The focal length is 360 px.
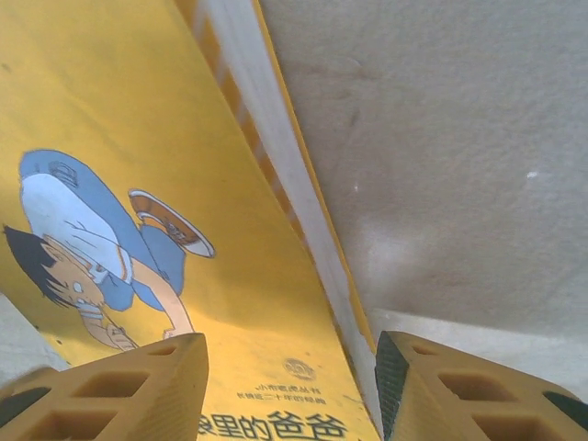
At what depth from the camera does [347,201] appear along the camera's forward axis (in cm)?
8.5

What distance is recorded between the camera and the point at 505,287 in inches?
3.33

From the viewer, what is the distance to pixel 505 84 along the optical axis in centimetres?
6.3

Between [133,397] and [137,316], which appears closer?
[133,397]

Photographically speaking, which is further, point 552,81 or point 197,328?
point 197,328

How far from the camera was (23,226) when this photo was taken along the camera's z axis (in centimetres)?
11.6

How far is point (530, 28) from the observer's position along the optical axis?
0.06 m

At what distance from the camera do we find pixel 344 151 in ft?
0.26

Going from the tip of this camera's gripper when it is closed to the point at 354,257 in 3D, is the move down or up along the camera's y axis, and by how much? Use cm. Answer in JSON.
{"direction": "up", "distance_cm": 2.6}

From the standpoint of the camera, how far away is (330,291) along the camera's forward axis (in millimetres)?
95

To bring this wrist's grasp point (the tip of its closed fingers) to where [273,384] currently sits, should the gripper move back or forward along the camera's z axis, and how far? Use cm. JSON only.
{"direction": "forward", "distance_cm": 3.1}

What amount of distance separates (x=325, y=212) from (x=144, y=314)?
7.8 centimetres

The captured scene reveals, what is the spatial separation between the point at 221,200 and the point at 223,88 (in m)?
0.03

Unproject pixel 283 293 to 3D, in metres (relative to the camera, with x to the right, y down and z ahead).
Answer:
(-0.003, 0.020, 0.099)

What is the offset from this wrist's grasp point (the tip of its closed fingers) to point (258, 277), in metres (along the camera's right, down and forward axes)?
(-0.011, -0.020, 0.004)

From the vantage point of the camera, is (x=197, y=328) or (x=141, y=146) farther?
(x=197, y=328)

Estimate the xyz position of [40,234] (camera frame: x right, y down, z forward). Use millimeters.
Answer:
(-83, 5, 116)

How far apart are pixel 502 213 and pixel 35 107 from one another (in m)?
0.11

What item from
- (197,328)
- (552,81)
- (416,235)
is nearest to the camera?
(552,81)

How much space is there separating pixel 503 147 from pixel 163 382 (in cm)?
7.8

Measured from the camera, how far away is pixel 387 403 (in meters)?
0.09

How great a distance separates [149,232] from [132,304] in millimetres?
37

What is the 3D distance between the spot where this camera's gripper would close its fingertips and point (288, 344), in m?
0.02

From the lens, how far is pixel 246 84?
0.237 feet

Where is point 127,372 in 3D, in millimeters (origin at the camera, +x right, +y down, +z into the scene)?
(-34, 31, 71)

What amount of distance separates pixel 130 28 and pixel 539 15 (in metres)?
0.07

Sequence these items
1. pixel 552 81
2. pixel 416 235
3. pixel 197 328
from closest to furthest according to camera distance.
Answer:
1. pixel 552 81
2. pixel 416 235
3. pixel 197 328
